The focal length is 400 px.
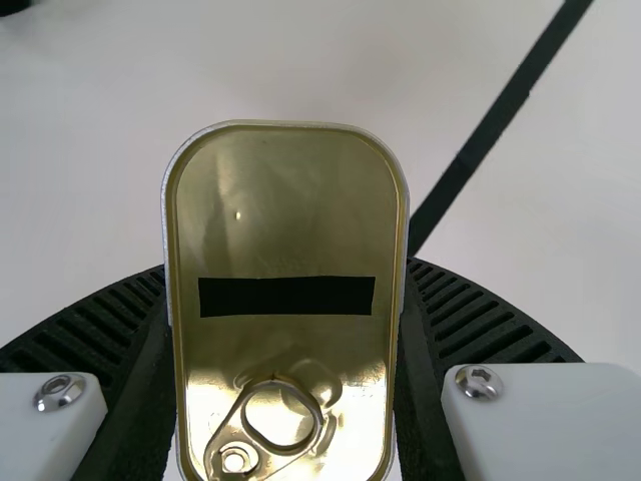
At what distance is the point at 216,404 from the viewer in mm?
93

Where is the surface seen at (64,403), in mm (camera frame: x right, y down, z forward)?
(-40, 26, 61)

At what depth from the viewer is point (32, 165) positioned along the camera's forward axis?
26.7cm

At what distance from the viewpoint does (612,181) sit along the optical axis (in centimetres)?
30.2

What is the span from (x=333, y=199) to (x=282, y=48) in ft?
0.76

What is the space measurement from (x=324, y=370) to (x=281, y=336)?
1.3cm

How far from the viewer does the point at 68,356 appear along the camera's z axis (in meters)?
0.08

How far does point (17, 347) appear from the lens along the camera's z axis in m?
0.07

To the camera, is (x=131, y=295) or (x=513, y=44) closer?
(x=131, y=295)

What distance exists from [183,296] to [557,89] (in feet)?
1.06

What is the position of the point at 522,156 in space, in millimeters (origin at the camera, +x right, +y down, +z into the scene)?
(152, -63, 295)

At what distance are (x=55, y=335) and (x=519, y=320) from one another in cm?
9.5

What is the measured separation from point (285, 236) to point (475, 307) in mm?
46

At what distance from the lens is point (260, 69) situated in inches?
10.97

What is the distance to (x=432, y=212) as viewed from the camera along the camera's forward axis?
291mm

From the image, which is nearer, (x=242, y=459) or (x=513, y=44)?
(x=242, y=459)

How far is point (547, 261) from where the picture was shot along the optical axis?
0.980 feet

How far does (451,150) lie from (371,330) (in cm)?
23.2

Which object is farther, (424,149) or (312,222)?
(424,149)

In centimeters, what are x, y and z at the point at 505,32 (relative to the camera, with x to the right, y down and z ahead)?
(13.8, -15.6, 29.2)

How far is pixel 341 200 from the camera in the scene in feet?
0.30
